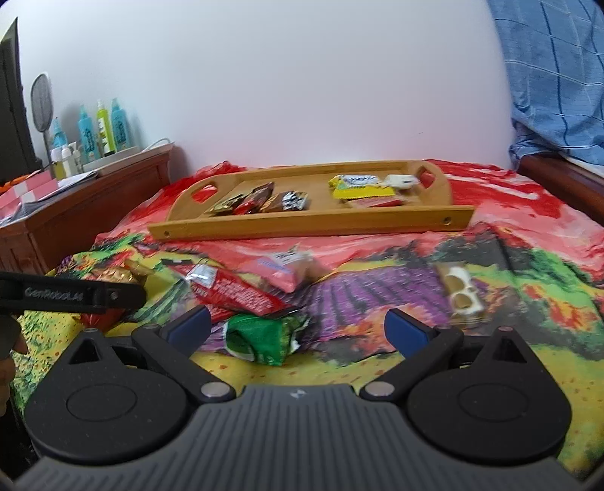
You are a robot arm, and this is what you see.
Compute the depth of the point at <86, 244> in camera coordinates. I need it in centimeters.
46 cm
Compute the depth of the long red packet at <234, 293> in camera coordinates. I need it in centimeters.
20 cm
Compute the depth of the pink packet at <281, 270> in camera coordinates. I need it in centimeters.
20 cm
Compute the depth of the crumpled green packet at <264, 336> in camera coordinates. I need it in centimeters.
16 cm
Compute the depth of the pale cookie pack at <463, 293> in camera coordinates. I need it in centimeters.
17 cm
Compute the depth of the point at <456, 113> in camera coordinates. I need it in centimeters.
57 cm
